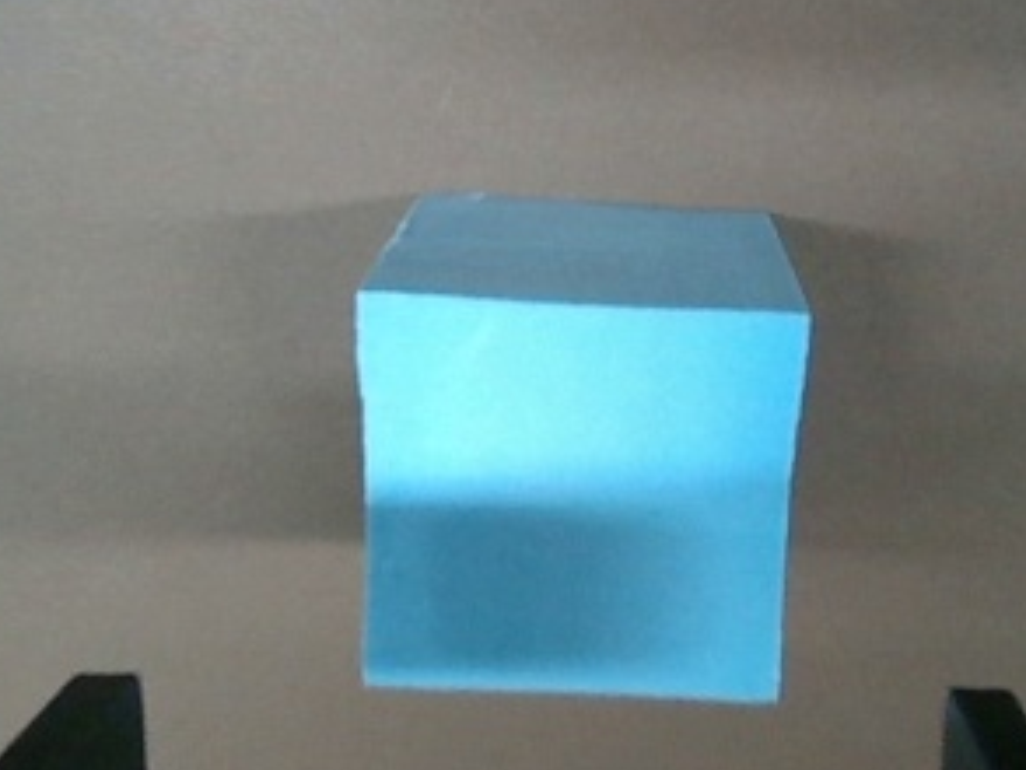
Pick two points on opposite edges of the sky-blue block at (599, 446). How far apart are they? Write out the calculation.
Physical span ≈ 5.7 cm
Endpoints: (366, 437), (793, 455)
Span in the image = √((793 - 366)² + (455 - 437)²) = 427 px
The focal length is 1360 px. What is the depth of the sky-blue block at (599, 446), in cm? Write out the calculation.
Depth = focal length · physical span / span in the image = 1360 · 5.7 / 427 = 18.2 cm
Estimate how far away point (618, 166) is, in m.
0.23
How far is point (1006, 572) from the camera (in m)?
0.25
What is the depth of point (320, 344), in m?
0.24
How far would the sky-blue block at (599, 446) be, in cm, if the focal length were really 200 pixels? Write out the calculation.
Depth = focal length · physical span / span in the image = 200 · 5.7 / 427 = 2.7 cm
